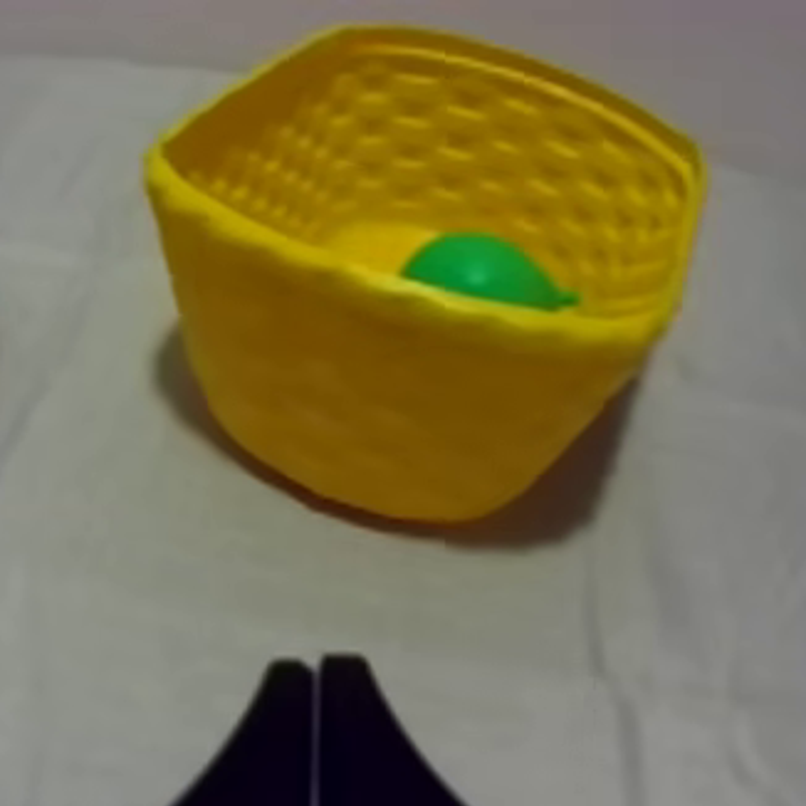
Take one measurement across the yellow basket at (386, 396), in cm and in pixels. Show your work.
True span ≈ 16.2 cm
Edge pixels: (147, 185), (649, 352)
Span in pixels = √((649 − 147)² + (352 − 185)²) = 529 px
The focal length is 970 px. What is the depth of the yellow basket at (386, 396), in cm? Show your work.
Distance = focal length × true span / span in pixels = 970 × 16.2 / 529 = 29.7 cm
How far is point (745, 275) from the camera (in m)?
0.51
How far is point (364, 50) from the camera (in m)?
0.41
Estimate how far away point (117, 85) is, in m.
0.56
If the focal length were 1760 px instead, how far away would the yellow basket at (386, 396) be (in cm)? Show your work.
Distance = focal length × true span / span in pixels = 1760 × 16.2 / 529 = 53.9 cm
